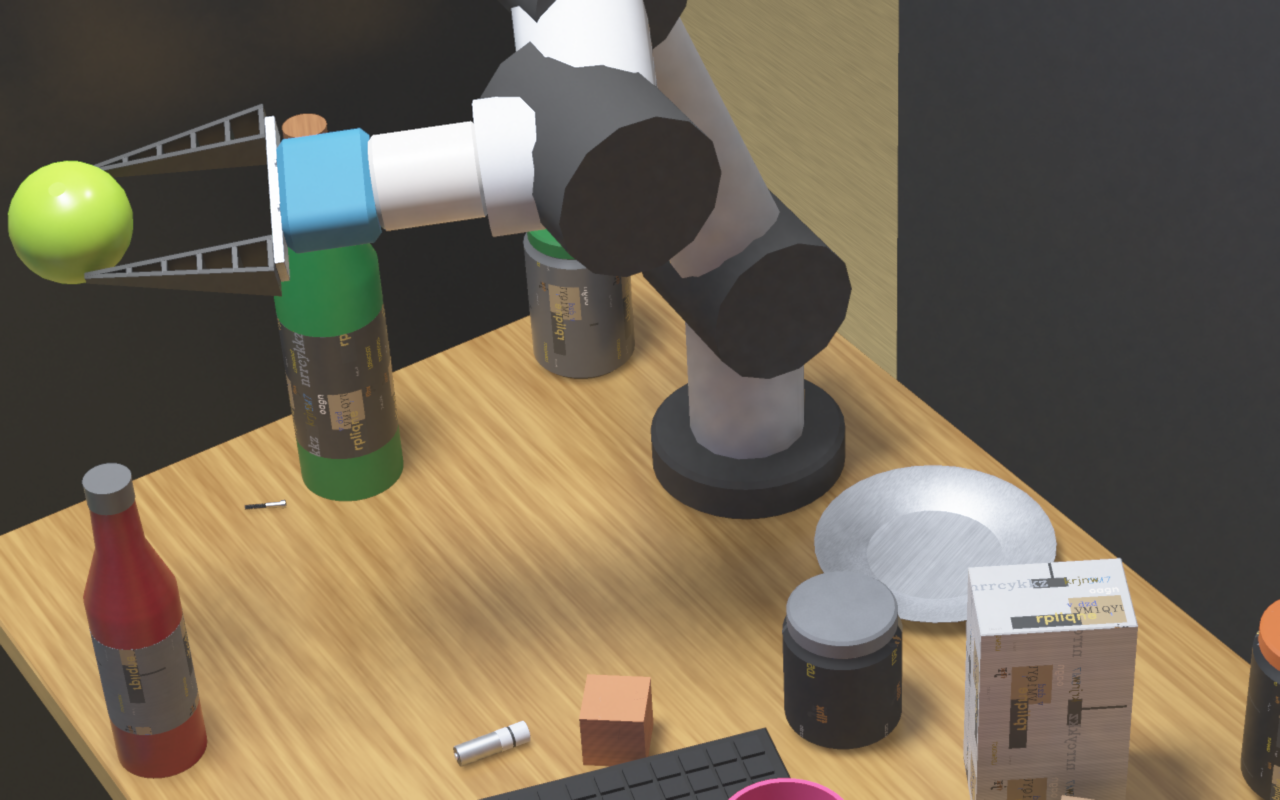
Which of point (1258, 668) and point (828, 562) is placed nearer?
point (1258, 668)

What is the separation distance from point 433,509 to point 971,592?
0.491m

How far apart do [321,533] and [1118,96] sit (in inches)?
26.45

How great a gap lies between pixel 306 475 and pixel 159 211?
338mm

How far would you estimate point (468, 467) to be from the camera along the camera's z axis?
217.2 cm

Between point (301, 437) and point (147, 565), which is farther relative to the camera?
point (301, 437)

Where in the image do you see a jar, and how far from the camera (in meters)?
(576, 312), 2.205 meters

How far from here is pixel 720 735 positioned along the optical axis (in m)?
1.936

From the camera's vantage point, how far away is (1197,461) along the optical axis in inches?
89.39

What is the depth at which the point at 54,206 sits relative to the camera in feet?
5.725

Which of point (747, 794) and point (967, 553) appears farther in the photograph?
point (967, 553)

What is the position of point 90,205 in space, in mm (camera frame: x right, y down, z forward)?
(-328, -116, 1749)

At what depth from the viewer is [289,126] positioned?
1994 millimetres

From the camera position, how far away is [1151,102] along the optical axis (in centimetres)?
214.8

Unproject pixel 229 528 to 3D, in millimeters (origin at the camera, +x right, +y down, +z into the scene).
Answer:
(-298, 93, 2130)

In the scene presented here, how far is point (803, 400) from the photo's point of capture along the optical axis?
212.4 cm

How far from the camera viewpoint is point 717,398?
208.2cm

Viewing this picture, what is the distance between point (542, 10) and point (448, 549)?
1.553 feet

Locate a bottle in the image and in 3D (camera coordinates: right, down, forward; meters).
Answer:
[139, 636], at (-0.317, 0.150, 1.854)
